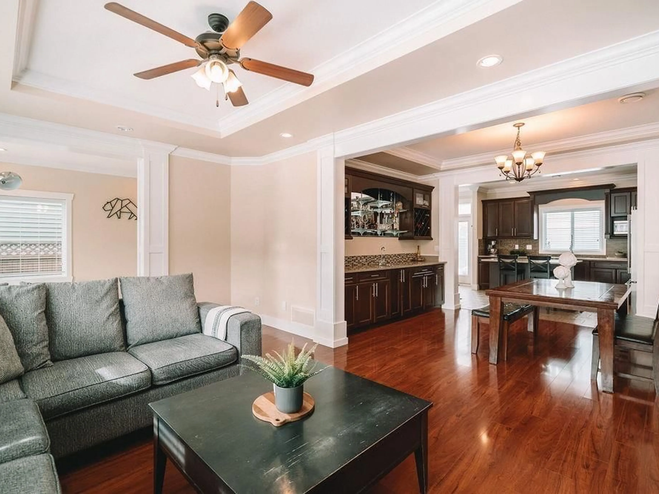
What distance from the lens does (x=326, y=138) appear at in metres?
4.18

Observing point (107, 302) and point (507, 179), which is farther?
point (507, 179)

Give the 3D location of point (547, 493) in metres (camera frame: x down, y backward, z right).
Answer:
(1.23, -1.69, 1.09)

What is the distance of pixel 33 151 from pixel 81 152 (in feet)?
4.40

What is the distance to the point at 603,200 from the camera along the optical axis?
291 inches

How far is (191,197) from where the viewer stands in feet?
15.7

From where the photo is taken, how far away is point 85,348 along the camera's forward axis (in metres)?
2.33

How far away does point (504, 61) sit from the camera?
241 cm

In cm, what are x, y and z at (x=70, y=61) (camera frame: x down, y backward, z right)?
(-148, -272, -206)

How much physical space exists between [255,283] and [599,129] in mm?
5013

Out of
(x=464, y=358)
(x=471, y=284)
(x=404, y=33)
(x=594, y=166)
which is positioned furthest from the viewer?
(x=471, y=284)

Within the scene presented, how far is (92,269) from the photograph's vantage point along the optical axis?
5.62 meters

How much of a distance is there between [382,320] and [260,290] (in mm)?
1905

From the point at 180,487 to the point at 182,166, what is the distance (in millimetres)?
3959

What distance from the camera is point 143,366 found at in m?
2.16

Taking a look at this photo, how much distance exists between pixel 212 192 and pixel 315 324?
2.45m

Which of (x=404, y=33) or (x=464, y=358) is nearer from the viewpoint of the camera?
(x=404, y=33)

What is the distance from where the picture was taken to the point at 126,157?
432cm

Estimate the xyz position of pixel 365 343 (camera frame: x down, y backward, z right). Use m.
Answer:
(1.21, -4.22, 0.45)

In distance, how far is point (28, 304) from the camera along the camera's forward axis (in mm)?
2148

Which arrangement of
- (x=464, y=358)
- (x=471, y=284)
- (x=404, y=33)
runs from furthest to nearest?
(x=471, y=284), (x=464, y=358), (x=404, y=33)

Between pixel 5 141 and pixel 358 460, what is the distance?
4506 mm

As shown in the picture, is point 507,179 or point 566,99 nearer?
point 566,99
